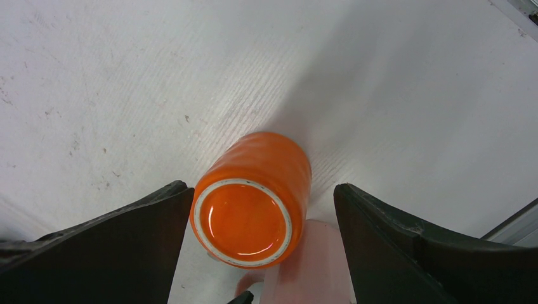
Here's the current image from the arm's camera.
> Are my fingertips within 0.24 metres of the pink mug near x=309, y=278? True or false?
true
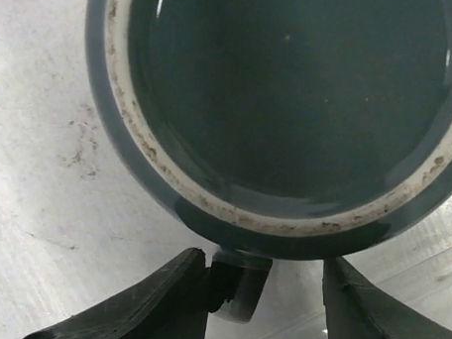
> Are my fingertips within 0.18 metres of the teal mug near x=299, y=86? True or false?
true
